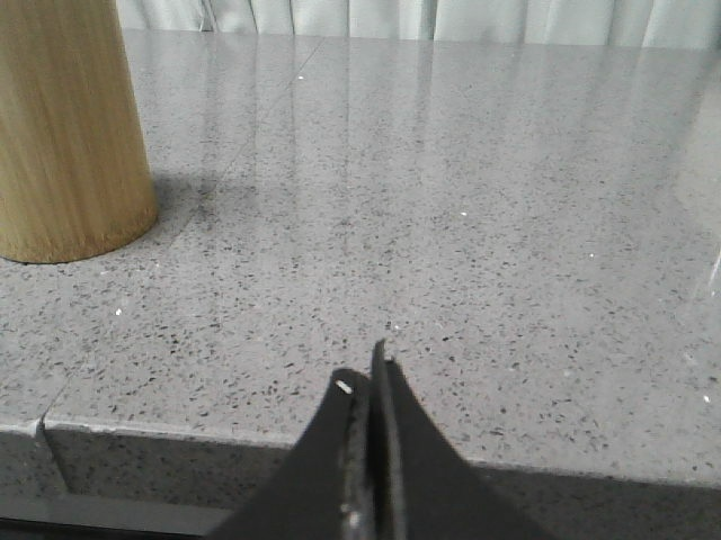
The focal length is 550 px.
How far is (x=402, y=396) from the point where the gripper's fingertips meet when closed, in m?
0.021

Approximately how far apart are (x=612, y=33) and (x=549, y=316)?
0.591 m

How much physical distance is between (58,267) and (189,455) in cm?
12.9

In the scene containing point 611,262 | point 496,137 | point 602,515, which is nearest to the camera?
point 602,515

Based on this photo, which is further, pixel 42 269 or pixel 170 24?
pixel 170 24

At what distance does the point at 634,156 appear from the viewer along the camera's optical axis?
38.5cm

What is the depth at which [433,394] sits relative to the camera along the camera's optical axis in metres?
0.195

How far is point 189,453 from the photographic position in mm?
181

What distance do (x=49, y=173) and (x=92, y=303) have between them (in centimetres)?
5.9

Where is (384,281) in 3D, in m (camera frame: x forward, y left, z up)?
(0.253, -0.013, -0.011)

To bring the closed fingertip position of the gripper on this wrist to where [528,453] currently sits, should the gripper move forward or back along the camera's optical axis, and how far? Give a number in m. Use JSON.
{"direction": "forward", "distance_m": 0.058}

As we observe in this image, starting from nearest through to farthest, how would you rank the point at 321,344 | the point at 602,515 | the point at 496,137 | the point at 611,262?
the point at 602,515 → the point at 321,344 → the point at 611,262 → the point at 496,137

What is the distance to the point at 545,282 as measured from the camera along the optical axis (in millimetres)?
254

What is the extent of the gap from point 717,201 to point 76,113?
342mm

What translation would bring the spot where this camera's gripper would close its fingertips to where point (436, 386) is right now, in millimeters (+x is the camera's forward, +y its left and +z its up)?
(82, -25, -14)

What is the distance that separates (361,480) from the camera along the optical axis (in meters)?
0.084

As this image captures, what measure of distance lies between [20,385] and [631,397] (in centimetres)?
21.4

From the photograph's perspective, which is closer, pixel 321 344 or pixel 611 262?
pixel 321 344

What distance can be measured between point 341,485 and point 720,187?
1.182ft

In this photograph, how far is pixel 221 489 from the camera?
188 millimetres

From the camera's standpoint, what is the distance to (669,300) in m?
0.244

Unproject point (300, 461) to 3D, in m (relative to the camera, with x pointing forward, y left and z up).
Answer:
(0.079, 0.008, -0.029)

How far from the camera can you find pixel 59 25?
0.717 ft

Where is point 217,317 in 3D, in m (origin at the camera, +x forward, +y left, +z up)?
(0.229, 0.057, -0.025)

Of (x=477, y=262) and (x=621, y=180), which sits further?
(x=621, y=180)

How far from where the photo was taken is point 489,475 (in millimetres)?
172

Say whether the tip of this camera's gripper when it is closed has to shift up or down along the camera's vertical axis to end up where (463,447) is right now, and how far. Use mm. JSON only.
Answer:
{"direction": "down", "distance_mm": 28}
